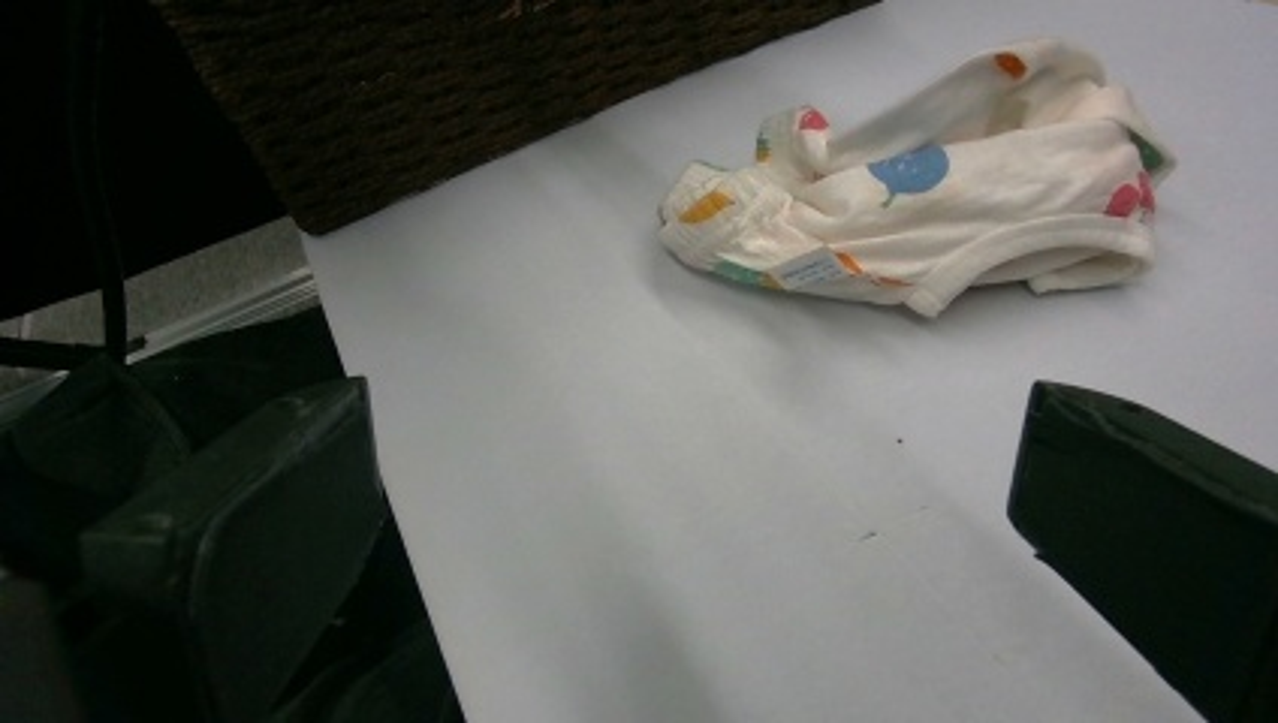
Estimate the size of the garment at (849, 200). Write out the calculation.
True span ≈ 18.1 cm
Edges: (662, 231), (1162, 149)
Apparent span = √((1162 - 662)² + (231 - 149)²) = 507 px
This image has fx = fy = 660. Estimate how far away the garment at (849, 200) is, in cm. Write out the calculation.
Distance = focal length · true span / apparent span = 660 · 18.1 / 507 = 23.6 cm
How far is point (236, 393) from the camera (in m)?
0.277
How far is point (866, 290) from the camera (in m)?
0.232
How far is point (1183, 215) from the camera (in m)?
0.252
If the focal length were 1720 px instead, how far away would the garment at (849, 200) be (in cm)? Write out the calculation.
Distance = focal length · true span / apparent span = 1720 · 18.1 / 507 = 61.4 cm
